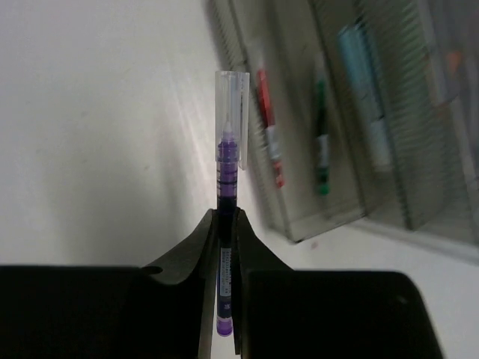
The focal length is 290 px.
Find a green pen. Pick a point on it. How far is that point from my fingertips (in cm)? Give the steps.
Where the fingertips would meet: pixel (227, 216), depth ≈ 14.9 cm
Green pen: pixel (322, 141), depth ≈ 29.4 cm
Ahead = object depth − fingertip depth = 29.4 − 14.9 = 14.5 cm
Right of the fingertips ≈ 8.9 cm
Down from the fingertips ≈ -5.9 cm
Total distance = √(ahead² + right² + down²) = √(14.5² + 8.9² + (-5.9)²) = 18.0 cm
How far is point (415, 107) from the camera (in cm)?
17.2
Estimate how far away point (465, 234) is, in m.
0.163
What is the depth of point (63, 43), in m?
0.251
